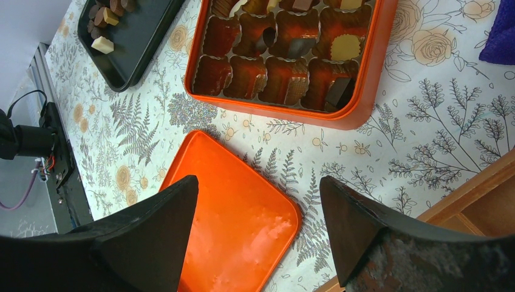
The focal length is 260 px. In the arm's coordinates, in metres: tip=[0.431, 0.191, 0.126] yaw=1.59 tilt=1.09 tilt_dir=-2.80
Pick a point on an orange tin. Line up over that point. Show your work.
Orange tin: pixel (245, 79)
Going straight down, the gripper lands at: (324, 181)
Error right in the picture ≈ -0.076 m
Error up in the picture ≈ 0.110 m
Picture right, in the arm's axes = (cos(yaw), sin(yaw)) = (cos(1.59), sin(1.59)) = (-0.019, 1.000)
Picture up, in the arm's axes = (-sin(yaw), cos(yaw)) = (-1.000, -0.019)
Move = error right · picture right + error up · picture up = -0.076 · (-0.019, 1.000) + 0.110 · (-1.000, -0.019) = (-0.109, -0.078) m
Target = tip + move = (0.431, 0.191) + (-0.109, -0.078) = (0.322, 0.113) m
Length of the move = √((-0.109)² + (-0.078)²) = 0.134 m
Already lined up (within 0.02 m)? 0.134 ≥ 0.02, so no
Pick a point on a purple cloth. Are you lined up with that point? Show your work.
Purple cloth: pixel (498, 54)
Going straight down, the gripper lands at: (324, 181)
Error right in the picture ≈ 0.131 m
Error up in the picture ≈ 0.087 m
Picture right, in the arm's axes = (cos(yaw), sin(yaw)) = (cos(1.59), sin(1.59)) = (-0.019, 1.000)
Picture up, in the arm's axes = (-sin(yaw), cos(yaw)) = (-1.000, -0.019)
Move = error right · picture right + error up · picture up = 0.131 · (-0.019, 1.000) + 0.087 · (-1.000, -0.019) = (-0.089, 0.129) m
Target = tip + move = (0.431, 0.191) + (-0.089, 0.129) = (0.342, 0.320) m
Length of the move = √((-0.089)² + 0.129²) = 0.157 m
Lined up (within 0.02 m)? 0.157 ≥ 0.02, so no
